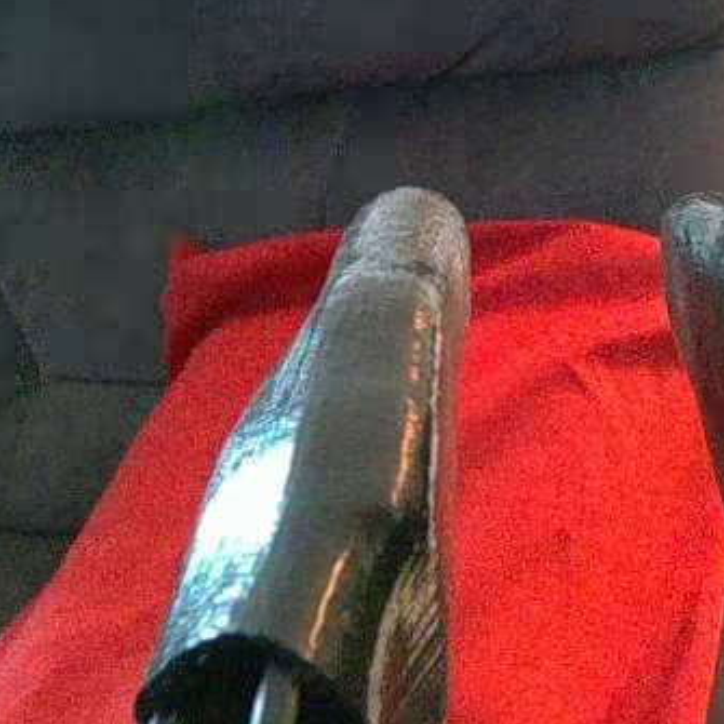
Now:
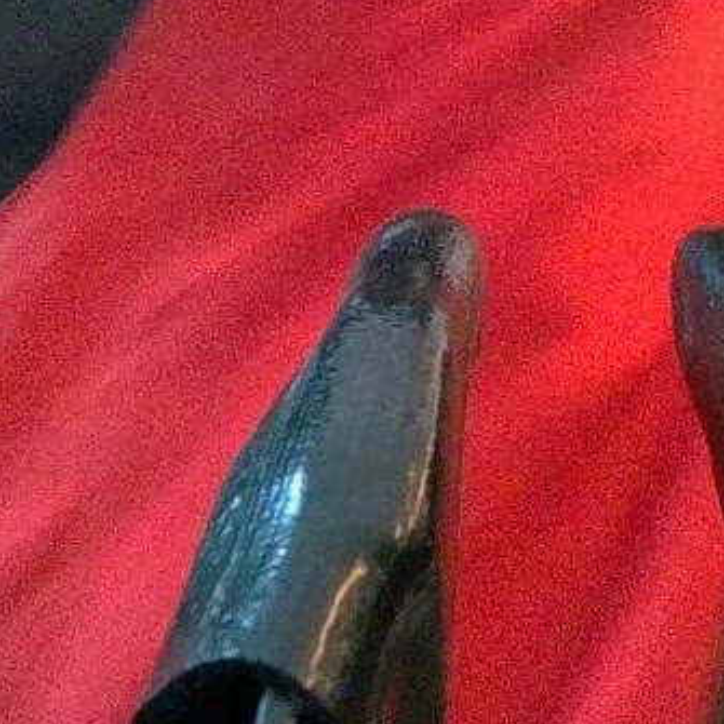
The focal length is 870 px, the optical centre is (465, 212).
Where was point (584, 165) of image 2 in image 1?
[496, 566]
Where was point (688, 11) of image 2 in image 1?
[590, 399]
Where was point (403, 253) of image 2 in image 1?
on the gripper
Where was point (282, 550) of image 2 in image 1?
on the gripper
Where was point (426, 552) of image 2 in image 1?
on the gripper
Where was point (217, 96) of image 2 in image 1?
[190, 513]
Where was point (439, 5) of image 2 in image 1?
hidden
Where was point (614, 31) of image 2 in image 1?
[524, 426]
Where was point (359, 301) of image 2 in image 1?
on the gripper
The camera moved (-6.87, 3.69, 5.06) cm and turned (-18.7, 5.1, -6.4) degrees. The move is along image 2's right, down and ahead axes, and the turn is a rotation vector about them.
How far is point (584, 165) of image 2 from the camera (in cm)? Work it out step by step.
Match in image 1: (496, 566)
Lens distortion: small
With the camera's turn undone = (496, 566) rotated by (18.7, -5.1, 6.4) degrees = (397, 262)
Parallax in x = 397 − 584 = -187 px
Pixels from centre = 397 − 465 = -68 px
Depth = (focal length × move right − pixels from centre × move ahead) ÷ parallax = (870 × (-6.87) − (-68) × 5.06) ÷ (-187) = (-5976.9 − (-344.08)) ÷ (-187) = -5632.82 ÷ (-187) = 30.1 cm
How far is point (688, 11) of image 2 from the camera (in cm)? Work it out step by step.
Match in image 1: (590, 399)
Lens distortion: small
With the camera's turn undone = (590, 399) rotated by (18.7, -5.1, 6.4) degrees = (504, 120)
Parallax in x = 504 − 688 = -184 px
Pixels from centre = 504 − 465 = 39 px
Depth = (focal length × move right − pixels from centre × move ahead) ÷ parallax = (870 × (-6.87) − 39 × 5.06) ÷ (-184) = (-5976.9 − 197.34) ÷ (-184) = -6174.24 ÷ (-184) = 33.6 cm
